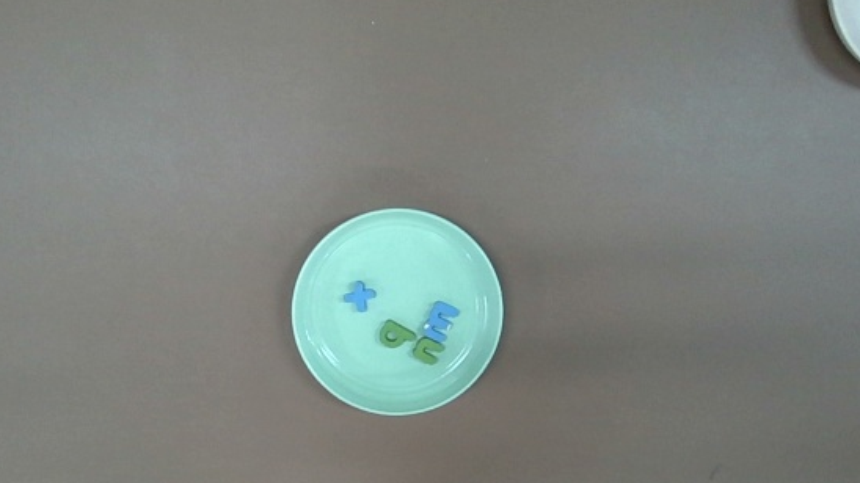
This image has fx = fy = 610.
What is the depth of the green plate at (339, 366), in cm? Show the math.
True span ≈ 20.0 cm
Edges: (291, 312), (502, 312)
Span in the image = 502 - 291 = 211 px
Depth = focal length × true span / span in the image = 610 × 20.0 / 211 = 57.8 cm
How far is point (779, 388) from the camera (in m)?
0.62
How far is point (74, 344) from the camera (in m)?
0.61
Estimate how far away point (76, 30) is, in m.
0.55
